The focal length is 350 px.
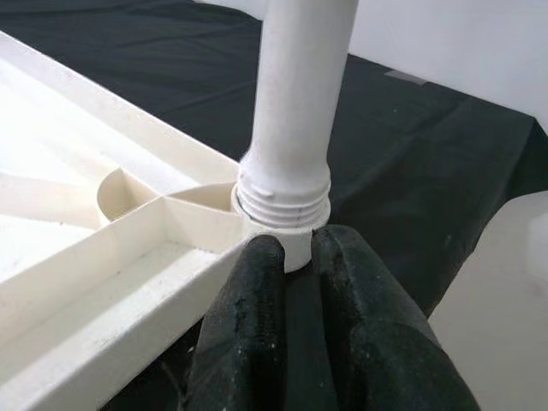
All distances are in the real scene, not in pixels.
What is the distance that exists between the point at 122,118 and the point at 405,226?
0.848ft

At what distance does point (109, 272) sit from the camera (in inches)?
7.69

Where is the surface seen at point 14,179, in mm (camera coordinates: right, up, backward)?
(-176, 17, -226)

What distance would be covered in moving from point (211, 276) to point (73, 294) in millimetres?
77

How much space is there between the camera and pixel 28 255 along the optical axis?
0.21m

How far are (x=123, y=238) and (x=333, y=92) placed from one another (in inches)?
5.44

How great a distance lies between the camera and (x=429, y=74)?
58.1 cm

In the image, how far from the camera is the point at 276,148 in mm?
177

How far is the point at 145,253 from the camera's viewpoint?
21.2cm

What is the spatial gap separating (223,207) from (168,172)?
0.07 metres

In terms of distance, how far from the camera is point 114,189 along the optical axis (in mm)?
231

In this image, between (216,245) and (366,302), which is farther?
(216,245)

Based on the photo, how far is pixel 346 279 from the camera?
0.07 metres

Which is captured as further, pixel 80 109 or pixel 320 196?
pixel 80 109

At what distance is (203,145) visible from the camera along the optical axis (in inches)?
9.89

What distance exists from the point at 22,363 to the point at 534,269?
66.9cm

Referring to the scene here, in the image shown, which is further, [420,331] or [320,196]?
[320,196]

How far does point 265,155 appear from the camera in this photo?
0.598 ft

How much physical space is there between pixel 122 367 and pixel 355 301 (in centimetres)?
12.6

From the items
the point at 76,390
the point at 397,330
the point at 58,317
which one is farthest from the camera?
the point at 58,317

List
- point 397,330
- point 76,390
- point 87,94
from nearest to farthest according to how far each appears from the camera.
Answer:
1. point 397,330
2. point 76,390
3. point 87,94

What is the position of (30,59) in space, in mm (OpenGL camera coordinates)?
(-266, 155, -366)

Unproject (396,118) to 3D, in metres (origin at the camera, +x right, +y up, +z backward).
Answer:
(0.148, 0.111, -0.445)
